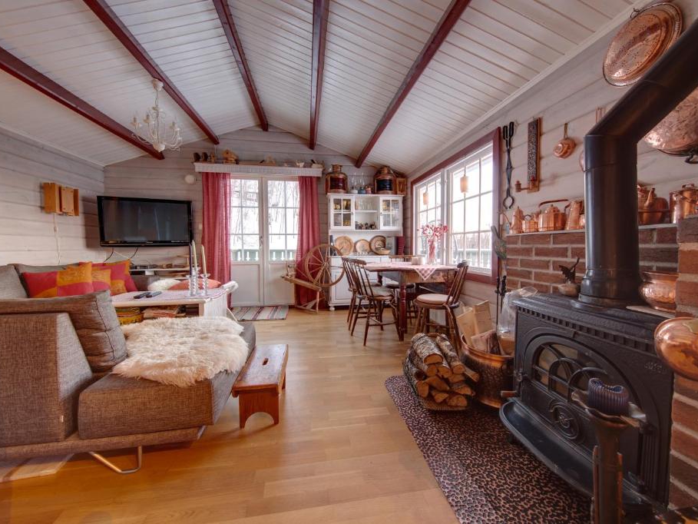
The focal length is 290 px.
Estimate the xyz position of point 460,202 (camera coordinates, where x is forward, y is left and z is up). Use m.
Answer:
(3.34, -1.32, 0.70)

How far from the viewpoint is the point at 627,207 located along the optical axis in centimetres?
108

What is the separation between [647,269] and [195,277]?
10.2 ft

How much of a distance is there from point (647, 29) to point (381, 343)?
9.47 feet

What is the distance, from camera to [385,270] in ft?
9.97

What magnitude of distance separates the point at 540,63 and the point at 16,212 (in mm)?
5045

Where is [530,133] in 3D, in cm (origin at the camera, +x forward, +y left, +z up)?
(212, -138, 97)

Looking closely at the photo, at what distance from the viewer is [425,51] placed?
213 centimetres

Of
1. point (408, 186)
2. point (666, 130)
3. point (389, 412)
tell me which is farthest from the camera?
point (408, 186)

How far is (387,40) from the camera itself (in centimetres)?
228

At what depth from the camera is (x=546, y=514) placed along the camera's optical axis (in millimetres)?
1103

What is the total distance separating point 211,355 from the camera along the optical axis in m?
1.60

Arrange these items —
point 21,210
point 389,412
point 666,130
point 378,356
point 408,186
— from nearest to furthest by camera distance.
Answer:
point 666,130 → point 389,412 → point 378,356 → point 21,210 → point 408,186

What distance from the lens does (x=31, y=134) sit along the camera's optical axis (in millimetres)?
3353

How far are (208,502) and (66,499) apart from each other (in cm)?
61

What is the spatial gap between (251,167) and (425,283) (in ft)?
11.2

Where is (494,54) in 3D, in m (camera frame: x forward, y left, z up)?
(1.99, -1.03, 1.46)

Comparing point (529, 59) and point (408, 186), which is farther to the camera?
point (408, 186)

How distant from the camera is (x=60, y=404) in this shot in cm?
130

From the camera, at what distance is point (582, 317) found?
1091 millimetres

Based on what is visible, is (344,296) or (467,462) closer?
(467,462)

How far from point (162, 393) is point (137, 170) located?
4651 millimetres

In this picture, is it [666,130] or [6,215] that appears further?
[6,215]
